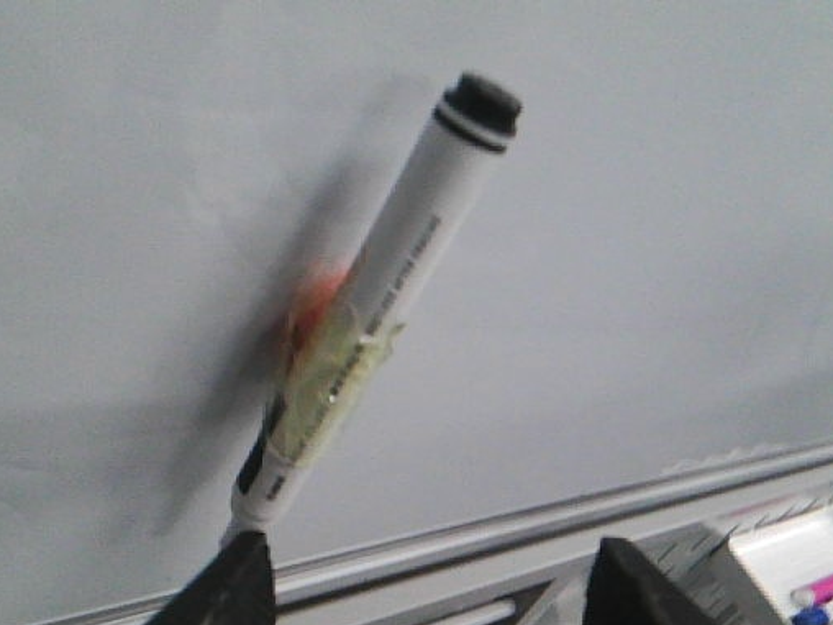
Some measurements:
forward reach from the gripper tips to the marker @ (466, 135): 50 mm
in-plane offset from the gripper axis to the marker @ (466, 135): right 6 mm and up 59 mm
